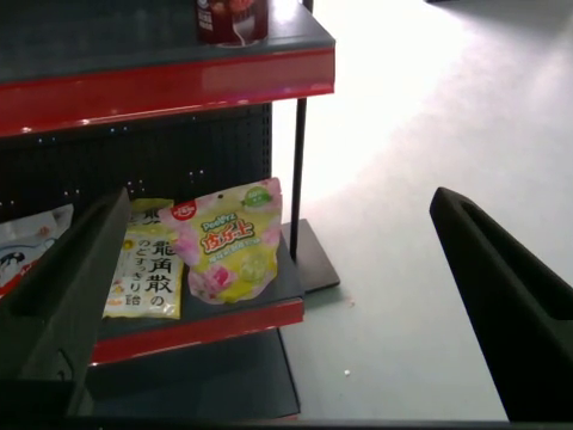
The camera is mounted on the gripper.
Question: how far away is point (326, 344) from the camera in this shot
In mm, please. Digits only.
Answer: 1246

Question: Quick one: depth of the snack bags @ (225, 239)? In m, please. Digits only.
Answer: 0.579

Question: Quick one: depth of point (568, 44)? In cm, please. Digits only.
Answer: 269.7

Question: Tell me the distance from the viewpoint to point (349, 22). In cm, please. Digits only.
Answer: 274.9

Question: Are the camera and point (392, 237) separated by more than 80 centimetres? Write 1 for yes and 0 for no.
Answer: 1

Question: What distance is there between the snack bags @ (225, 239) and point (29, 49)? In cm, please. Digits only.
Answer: 33.7

